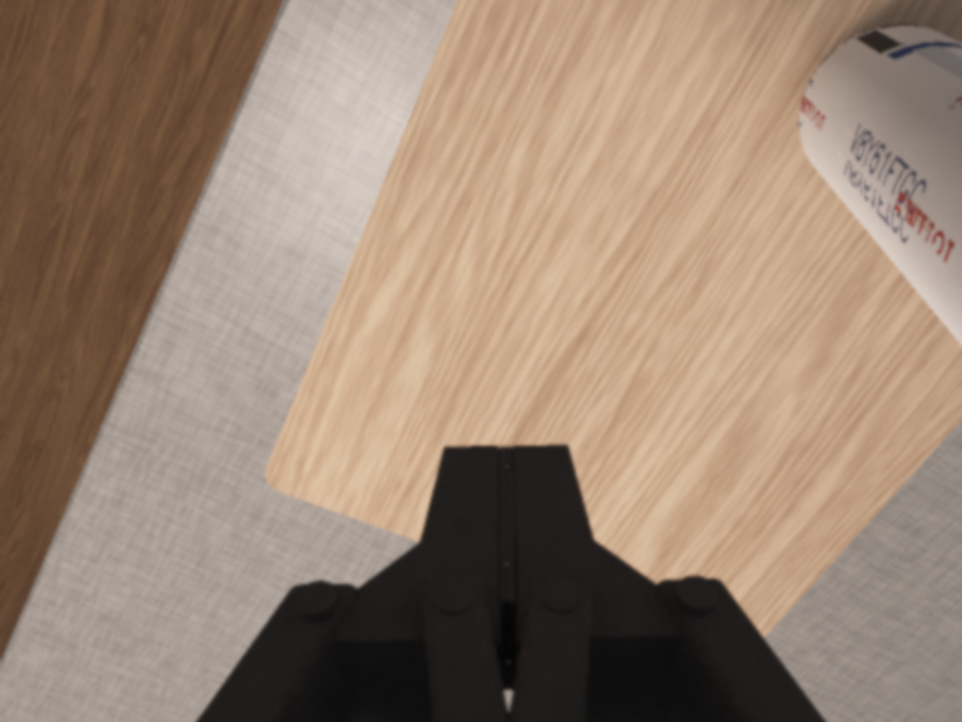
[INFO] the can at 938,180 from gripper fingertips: 12 centimetres
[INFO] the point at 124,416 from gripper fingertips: 27 centimetres
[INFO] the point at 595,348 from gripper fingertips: 20 centimetres
